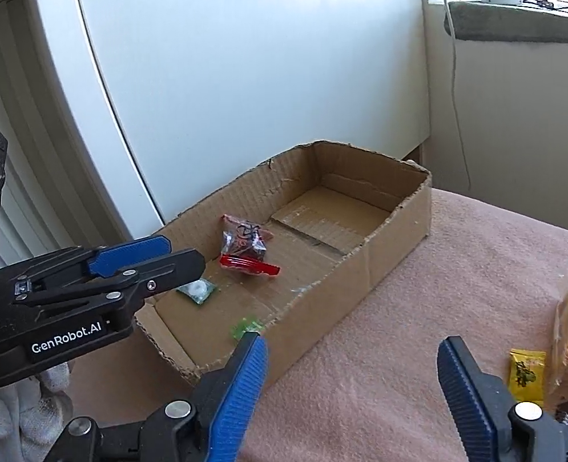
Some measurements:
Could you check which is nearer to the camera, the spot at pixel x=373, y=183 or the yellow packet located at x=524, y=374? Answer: the yellow packet located at x=524, y=374
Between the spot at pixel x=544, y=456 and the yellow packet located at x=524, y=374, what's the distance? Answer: 0.173 m
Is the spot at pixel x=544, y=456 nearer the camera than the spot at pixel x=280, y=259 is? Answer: yes
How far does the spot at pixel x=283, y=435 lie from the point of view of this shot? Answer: 0.203 m
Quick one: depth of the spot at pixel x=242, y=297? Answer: 0.306 m
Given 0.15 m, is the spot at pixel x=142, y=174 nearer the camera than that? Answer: no
